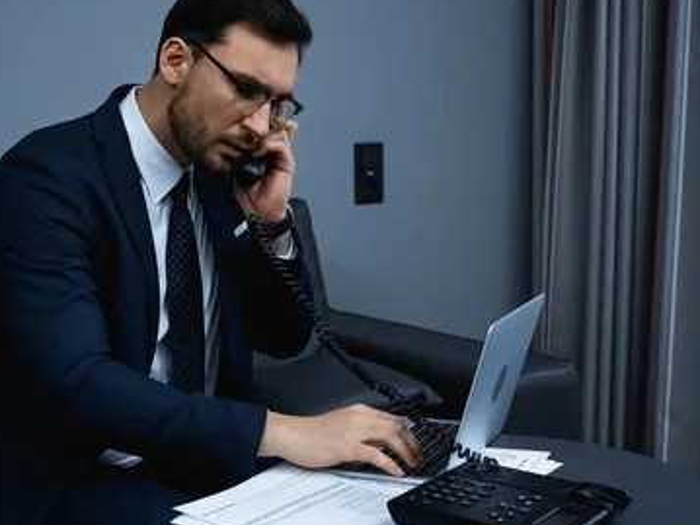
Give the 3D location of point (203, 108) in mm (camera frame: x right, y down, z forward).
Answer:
(-214, -225, 1481)

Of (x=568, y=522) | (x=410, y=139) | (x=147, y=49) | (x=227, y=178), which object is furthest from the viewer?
(x=410, y=139)

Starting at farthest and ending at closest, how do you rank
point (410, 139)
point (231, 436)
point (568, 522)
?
point (410, 139), point (231, 436), point (568, 522)

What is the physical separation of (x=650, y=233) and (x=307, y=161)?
84 cm

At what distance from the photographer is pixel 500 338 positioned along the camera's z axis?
4.13 feet

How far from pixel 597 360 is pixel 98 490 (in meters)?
1.54

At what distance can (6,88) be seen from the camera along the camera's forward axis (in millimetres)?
2133

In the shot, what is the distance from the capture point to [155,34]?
2.30m

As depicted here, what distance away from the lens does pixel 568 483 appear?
46.4 inches

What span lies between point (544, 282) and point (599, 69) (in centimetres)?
58

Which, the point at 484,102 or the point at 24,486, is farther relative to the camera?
the point at 484,102

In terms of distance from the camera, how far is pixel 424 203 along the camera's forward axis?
278 cm

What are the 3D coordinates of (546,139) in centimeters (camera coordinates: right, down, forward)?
(52, -33, 277)

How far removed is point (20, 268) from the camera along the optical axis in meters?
1.33

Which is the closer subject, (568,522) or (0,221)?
(568,522)

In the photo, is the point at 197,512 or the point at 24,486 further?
the point at 24,486

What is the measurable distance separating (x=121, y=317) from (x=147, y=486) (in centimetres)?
24

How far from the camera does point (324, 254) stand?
2639 mm

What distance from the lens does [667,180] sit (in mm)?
2359

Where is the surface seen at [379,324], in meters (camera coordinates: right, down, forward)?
(0.06, 0.14, 2.26)

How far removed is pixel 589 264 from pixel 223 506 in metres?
1.62

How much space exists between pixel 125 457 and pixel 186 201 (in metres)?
0.40

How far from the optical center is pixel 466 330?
2920mm
